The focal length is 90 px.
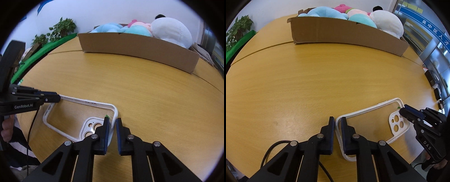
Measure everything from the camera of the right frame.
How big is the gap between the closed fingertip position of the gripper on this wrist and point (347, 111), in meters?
0.023

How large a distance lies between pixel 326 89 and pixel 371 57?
6.74 inches

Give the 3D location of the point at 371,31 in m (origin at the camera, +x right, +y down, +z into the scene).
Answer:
(0.101, -0.192, 0.185)

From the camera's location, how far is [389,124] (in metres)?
0.137

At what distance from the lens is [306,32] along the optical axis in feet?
0.564

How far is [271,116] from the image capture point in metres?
0.118

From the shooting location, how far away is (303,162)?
46 millimetres

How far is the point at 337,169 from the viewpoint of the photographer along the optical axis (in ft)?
0.322

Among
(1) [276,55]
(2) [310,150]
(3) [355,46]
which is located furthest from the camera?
(3) [355,46]

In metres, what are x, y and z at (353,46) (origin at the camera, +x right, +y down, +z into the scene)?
(0.051, -0.162, 0.238)

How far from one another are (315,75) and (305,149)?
0.461 ft

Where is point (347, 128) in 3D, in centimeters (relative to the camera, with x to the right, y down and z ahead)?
(1.2, 3.7, 9.5)

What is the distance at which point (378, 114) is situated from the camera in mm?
147

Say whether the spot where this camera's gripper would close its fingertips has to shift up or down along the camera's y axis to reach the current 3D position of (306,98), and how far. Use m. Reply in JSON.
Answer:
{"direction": "up", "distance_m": 0.032}

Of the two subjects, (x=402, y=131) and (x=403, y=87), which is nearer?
(x=402, y=131)

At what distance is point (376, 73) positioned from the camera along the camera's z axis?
0.646 ft

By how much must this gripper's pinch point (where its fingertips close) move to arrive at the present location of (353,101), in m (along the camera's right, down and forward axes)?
(0.029, -0.026, 0.023)

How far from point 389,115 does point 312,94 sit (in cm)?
15.5

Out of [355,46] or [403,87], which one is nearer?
[403,87]

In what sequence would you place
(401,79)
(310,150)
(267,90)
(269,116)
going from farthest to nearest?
(401,79)
(267,90)
(269,116)
(310,150)

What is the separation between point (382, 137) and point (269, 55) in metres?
0.368

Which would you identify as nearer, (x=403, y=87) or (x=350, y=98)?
(x=350, y=98)

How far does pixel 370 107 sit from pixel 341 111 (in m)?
0.052

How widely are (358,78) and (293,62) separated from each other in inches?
6.28

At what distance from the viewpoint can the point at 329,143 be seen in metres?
0.074

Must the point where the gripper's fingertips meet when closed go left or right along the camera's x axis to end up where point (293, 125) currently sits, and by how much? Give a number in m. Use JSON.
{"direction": "left", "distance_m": 0.070}

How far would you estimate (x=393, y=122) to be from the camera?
139mm
